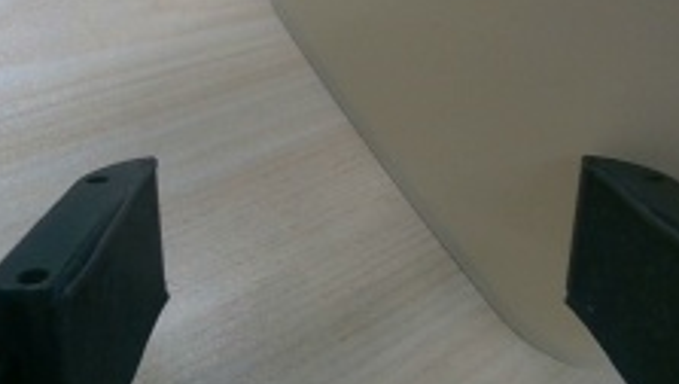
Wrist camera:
Question: Distance of the spot at 348,220 from the lens in centimeters?
Answer: around 14.9 cm

Question: What is the distance between the camera and the spot at 506,35 in centimeters?
Answer: around 10.9 cm

Question: From where this photo was taken, how far away is the spot at 38,361 in centimeters?
Answer: around 6.9 cm

Question: In this picture, how far from the camera is the spot at 412,275 in centimeters?
Answer: around 14.6 cm

